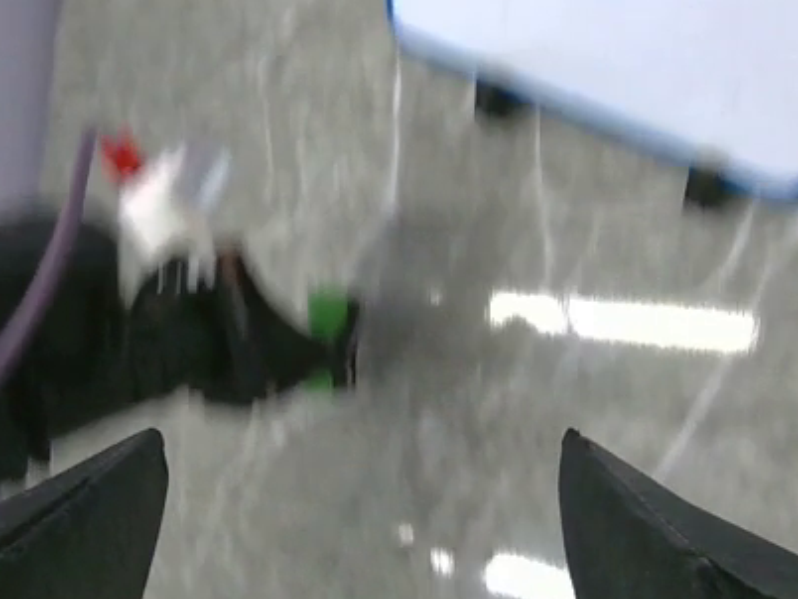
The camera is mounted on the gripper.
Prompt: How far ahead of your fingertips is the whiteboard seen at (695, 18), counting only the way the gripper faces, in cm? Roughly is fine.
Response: ~28 cm.

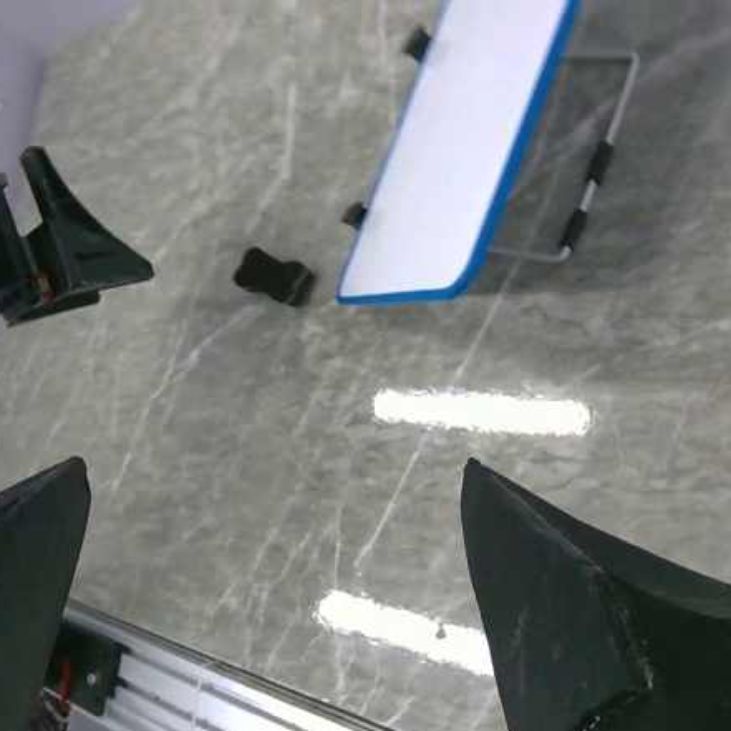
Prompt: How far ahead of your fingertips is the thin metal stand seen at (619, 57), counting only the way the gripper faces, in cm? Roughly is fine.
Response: ~38 cm.

